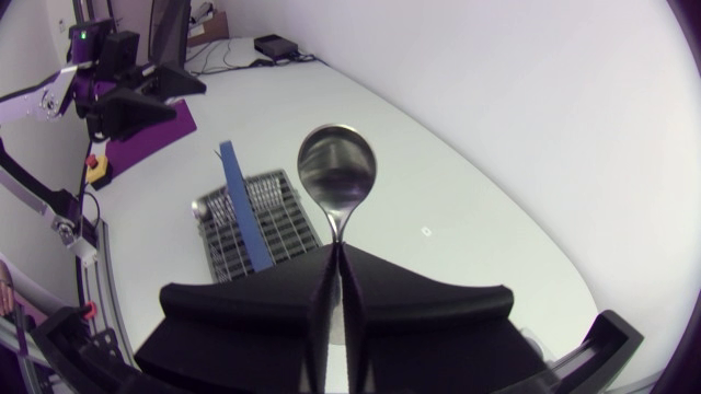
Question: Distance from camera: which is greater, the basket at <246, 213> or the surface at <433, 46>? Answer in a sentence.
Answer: Of the basket at <246, 213> and the surface at <433, 46>, the one farther from the camera is the surface at <433, 46>.

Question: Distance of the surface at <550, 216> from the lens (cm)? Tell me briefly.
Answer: From the lens, the surface at <550, 216> is about 45.2cm away.

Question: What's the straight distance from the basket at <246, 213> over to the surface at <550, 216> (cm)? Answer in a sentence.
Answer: distance from the basket at <246, 213> to the surface at <550, 216> is roughly 65.4cm

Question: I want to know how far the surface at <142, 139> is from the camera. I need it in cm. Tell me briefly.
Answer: The depth of the surface at <142, 139> is 59.3cm.

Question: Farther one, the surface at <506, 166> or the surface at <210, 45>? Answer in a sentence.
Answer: Of the surface at <506, 166> and the surface at <210, 45>, the one farther from the camera is the surface at <210, 45>.

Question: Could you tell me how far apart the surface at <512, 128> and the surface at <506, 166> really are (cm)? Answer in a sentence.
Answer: The Euclidean distance from the surface at <512, 128> to the surface at <506, 166> measures 10.3cm.

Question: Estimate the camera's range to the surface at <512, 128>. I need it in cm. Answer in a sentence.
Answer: From the viewpoint of this photo, the surface at <512, 128> is 47.1cm away.

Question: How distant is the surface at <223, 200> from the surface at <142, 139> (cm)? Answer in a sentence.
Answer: The actual distance between the surface at <142, 139> and the surface at <223, 200> is close to 54.5cm.

